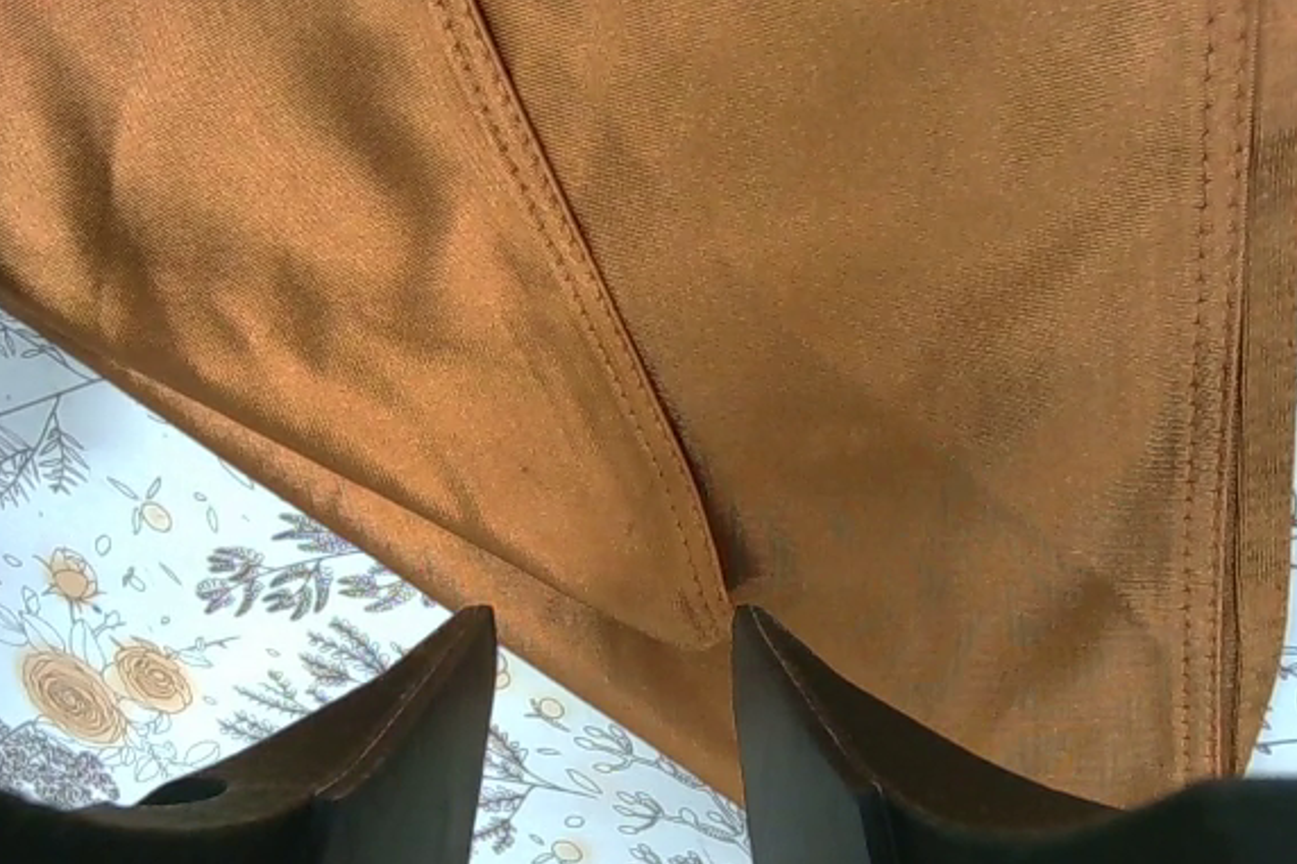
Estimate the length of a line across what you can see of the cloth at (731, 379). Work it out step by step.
Physical size ≈ 23.7 cm
Edges: (116, 379), (1293, 379)
Size in pixels = 1293 - 116 = 1177 px
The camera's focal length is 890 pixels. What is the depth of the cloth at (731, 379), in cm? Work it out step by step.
Distance = focal length · physical size / size in pixels = 890 · 23.7 / 1177 = 17.9 cm
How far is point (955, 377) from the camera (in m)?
0.16
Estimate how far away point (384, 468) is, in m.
0.20
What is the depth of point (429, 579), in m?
0.21
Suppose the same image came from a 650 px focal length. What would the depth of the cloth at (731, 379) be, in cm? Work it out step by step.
Distance = focal length · physical size / size in pixels = 650 · 23.7 / 1177 = 13.1 cm
